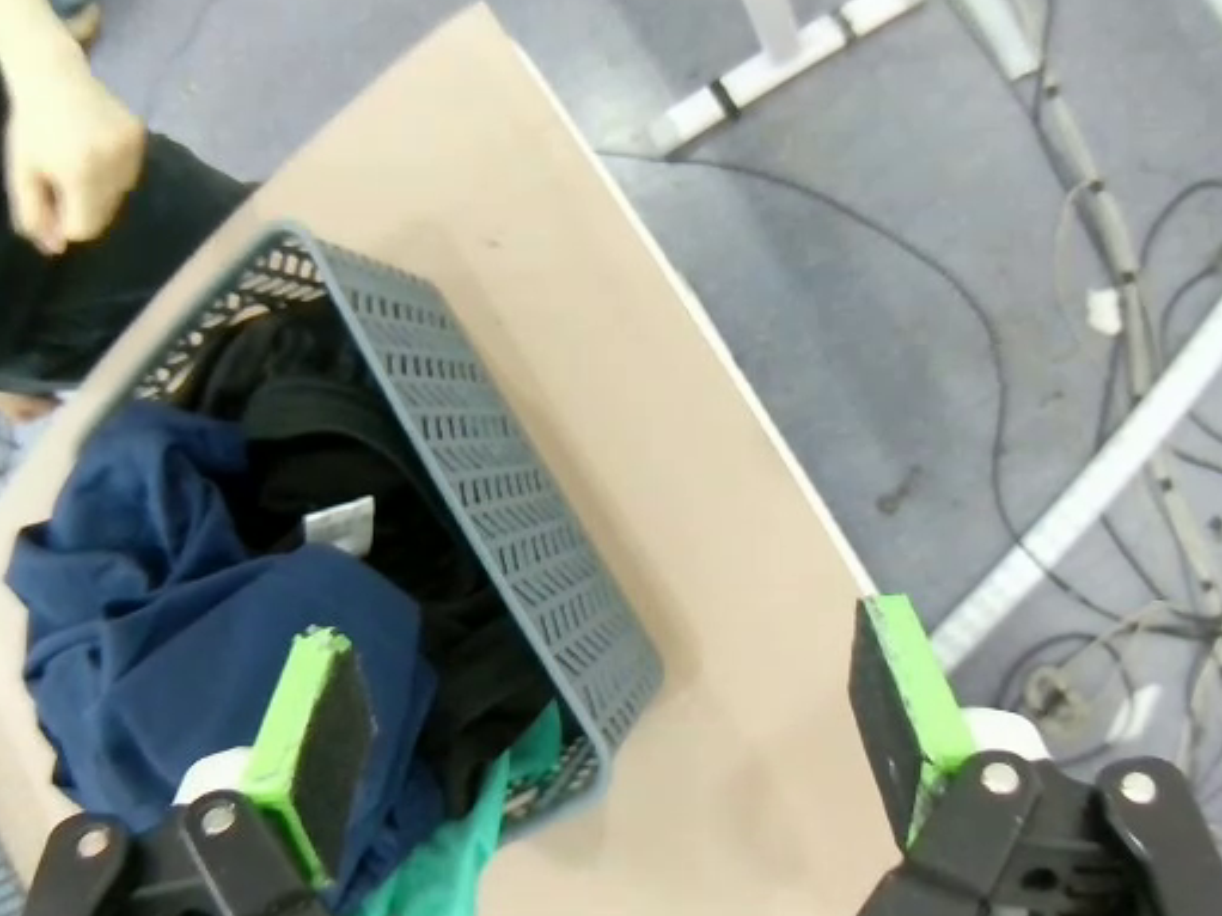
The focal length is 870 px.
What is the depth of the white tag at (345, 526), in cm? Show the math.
True size ≈ 3.1 cm
Edges: (304, 526), (374, 526)
Apparent size = 374 - 304 = 70 px
Distance = focal length · true size / apparent size = 870 · 3.1 / 70 = 38.5 cm
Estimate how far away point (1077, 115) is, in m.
1.15
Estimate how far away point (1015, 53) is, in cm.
117.3
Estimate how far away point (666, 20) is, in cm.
134.0
